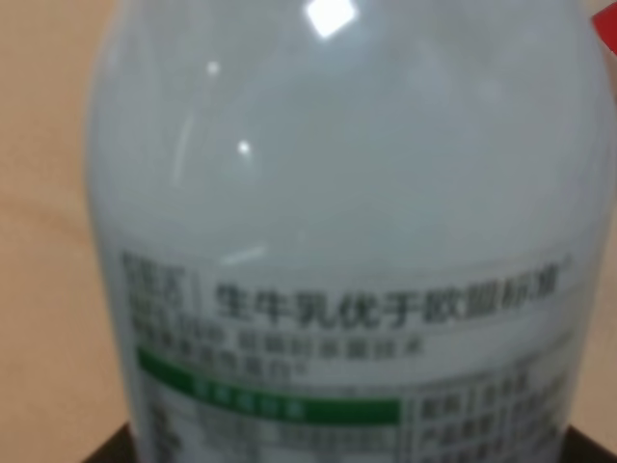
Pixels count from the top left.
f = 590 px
The distance from the camera to the point at (49, 32) comes out to 340 millimeters.
The distance between the lens and the point at (90, 34) is 341 millimeters.
The camera sees the point at (74, 352) at a depth of 308 millimeters.
The depth of the point at (57, 251) is 317 millimeters.
